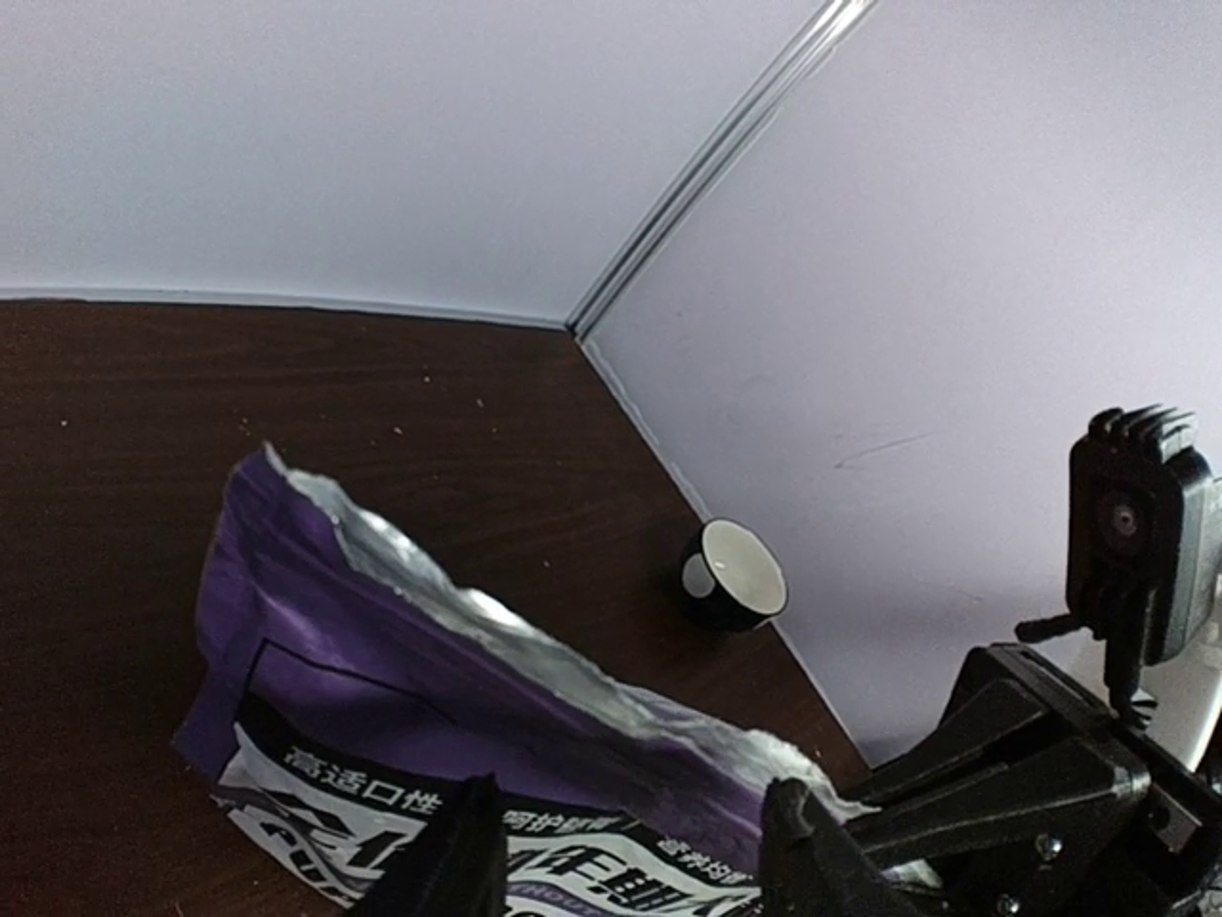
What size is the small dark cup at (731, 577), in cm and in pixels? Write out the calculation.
True size ≈ 11.2 cm
Edge pixels: (721, 520), (742, 631)
Size in pixels = sqrt((742 - 721)^2 + (631 - 520)^2) = 113 px
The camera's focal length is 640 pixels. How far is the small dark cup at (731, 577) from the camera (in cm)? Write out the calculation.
Depth = focal length * true size / size in pixels = 640 * 11.2 / 113 = 63.4 cm
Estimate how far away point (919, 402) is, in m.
0.628
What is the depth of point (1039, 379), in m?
0.545
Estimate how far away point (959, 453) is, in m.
0.606
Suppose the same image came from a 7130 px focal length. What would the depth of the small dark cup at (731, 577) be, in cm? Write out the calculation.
Depth = focal length * true size / size in pixels = 7130 * 11.2 / 113 = 706.7 cm
